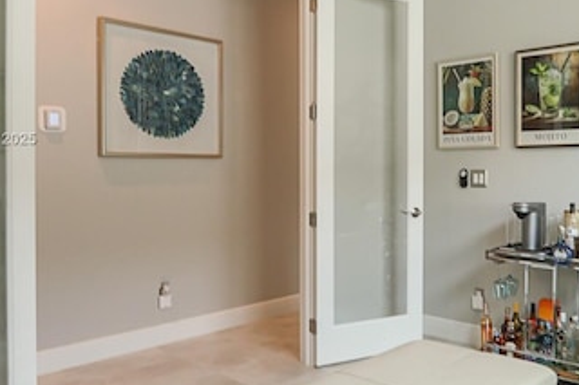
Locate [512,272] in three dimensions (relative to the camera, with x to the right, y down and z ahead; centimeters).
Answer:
(139, 50, 327)

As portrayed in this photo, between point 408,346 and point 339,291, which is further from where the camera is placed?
point 339,291

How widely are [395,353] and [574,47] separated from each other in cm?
201

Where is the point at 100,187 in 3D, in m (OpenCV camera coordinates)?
(-1.09, -0.05, 3.53)

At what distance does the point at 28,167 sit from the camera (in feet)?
7.28

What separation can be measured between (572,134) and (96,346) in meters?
3.03

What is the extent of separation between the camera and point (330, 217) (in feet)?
10.5

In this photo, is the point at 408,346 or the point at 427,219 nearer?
the point at 408,346

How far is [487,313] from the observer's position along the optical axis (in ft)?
11.1

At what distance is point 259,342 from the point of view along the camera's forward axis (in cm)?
373

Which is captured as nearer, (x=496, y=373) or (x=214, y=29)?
(x=496, y=373)

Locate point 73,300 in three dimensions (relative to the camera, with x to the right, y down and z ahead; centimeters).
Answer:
(-119, 60, 345)

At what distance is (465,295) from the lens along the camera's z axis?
11.6 ft

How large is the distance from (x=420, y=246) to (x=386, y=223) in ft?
0.87

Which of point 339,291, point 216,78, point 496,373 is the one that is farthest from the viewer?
point 216,78

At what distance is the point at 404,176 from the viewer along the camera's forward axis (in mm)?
3479

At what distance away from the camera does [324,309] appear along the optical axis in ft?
10.5

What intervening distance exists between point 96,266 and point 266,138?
147 centimetres

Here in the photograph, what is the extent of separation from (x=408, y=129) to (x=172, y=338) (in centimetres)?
203

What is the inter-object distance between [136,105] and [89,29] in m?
0.51

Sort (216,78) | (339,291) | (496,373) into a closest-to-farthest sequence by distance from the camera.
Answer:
(496,373) < (339,291) < (216,78)

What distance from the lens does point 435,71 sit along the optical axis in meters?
3.64

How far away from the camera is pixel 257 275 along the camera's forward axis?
4261 mm
